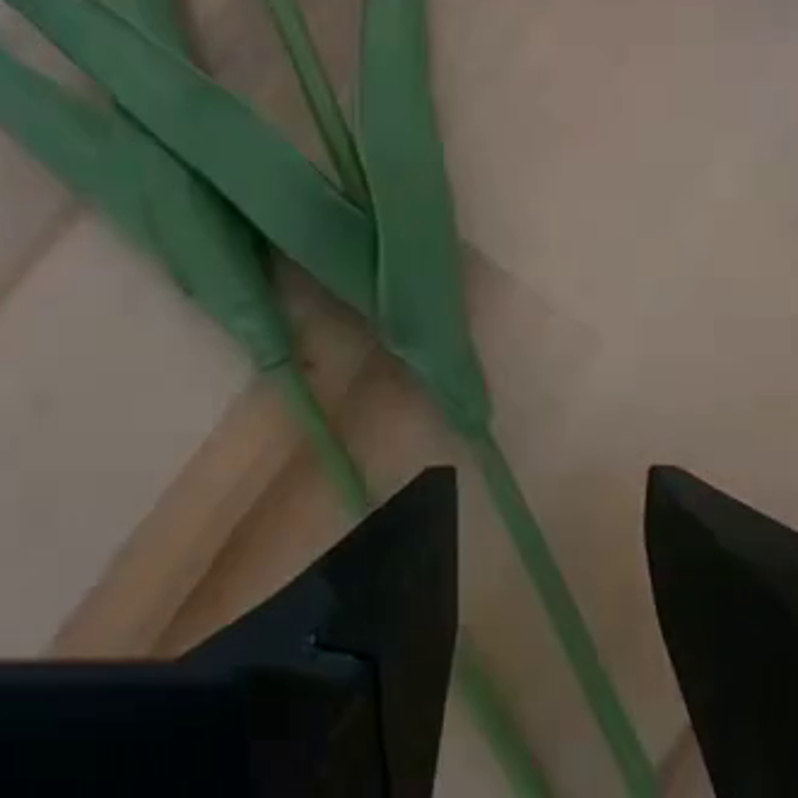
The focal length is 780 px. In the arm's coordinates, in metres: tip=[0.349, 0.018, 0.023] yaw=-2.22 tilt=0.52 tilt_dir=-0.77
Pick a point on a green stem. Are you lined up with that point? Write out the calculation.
Green stem: pixel (570, 628)
Going straight down, the gripper lands at: (537, 507)
Offset right in the image ≈ 0.005 m
Offset up in the image ≈ -0.020 m
Image right, in the arm's axes = (cos(yaw), sin(yaw)) = (cos(-2.22), sin(-2.22)) = (-0.605, -0.797)
Image up, in the arm's axes = (-sin(yaw), cos(yaw)) = (0.797, -0.605)
Move = offset right × image right + offset up × image up = 0.005 × (-0.605, -0.797) + (-0.020) × (0.797, -0.605) = (-0.019, 0.008) m
Target = tip + move = (0.349, 0.018) + (-0.019, 0.008) = (0.330, 0.026) m
Distance to move = √((-0.019)² + 0.008²) = 0.021 m
Lined up (within 0.02 m)? 0.021 ≥ 0.02, so no
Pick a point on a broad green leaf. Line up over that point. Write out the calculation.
Broad green leaf: pixel (201, 121)
Going straight down, the gripper lands at: (537, 507)
Offset right in the image ≈ -0.057 m
Offset up in the image ≈ 0.063 m
Image right, in the arm's axes = (cos(yaw), sin(yaw)) = (cos(-2.22), sin(-2.22)) = (-0.605, -0.797)
Image up, in the arm's axes = (-sin(yaw), cos(yaw)) = (0.797, -0.605)
Move = offset right × image right + offset up × image up = -0.057 × (-0.605, -0.797) + 0.063 × (0.797, -0.605) = (0.085, 0.007) m
Target = tip + move = (0.349, 0.018) + (0.085, 0.007) = (0.434, 0.025) m
Distance to move = √(0.085² + 0.007²) = 0.085 m
Lined up already (within 0.02 m)? 0.085 ≥ 0.02, so no
